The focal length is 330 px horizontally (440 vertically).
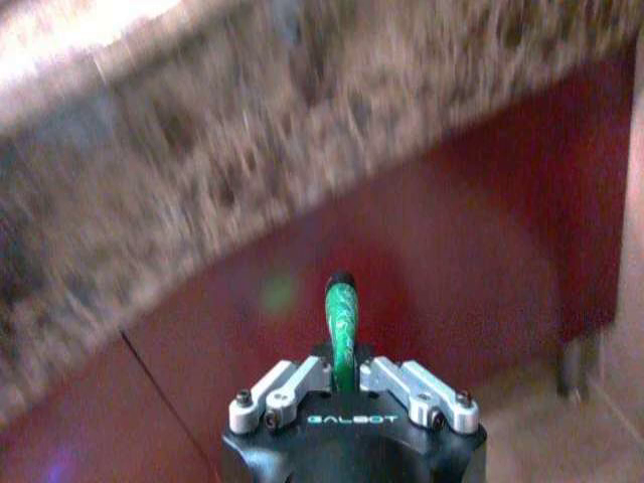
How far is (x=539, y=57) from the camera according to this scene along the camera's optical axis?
0.374 metres

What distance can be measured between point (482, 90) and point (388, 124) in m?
0.114

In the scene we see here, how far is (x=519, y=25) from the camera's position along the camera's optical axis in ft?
1.186

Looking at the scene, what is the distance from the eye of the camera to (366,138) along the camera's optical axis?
0.388 m

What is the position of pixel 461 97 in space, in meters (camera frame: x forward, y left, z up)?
(0.376, -0.159, 0.132)

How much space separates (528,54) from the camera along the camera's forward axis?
0.371m

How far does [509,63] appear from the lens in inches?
14.63

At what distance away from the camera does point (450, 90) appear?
0.369 meters

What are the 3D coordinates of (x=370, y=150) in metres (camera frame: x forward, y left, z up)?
(0.393, -0.056, 0.089)

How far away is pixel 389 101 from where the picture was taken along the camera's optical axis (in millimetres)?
375

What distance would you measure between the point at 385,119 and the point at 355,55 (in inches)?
2.54

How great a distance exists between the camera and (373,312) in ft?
1.563

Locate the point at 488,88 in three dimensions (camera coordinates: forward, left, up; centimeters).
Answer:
(38.2, -19.4, 14.3)

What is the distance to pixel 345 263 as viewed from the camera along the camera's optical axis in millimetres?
427

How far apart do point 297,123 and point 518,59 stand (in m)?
0.259
